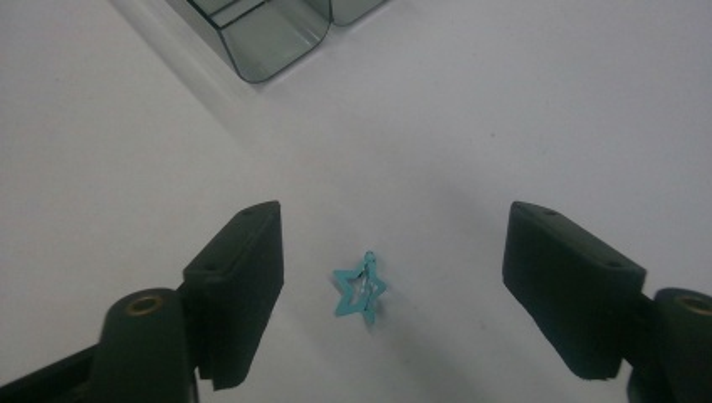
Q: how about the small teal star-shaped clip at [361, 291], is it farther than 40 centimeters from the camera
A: No.
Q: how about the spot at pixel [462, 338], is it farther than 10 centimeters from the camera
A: Yes.
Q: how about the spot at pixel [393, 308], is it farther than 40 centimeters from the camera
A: No.
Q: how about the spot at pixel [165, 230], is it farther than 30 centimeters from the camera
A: No.
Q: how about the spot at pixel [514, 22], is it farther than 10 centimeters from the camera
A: Yes.
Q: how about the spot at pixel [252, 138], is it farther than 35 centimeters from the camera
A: No.
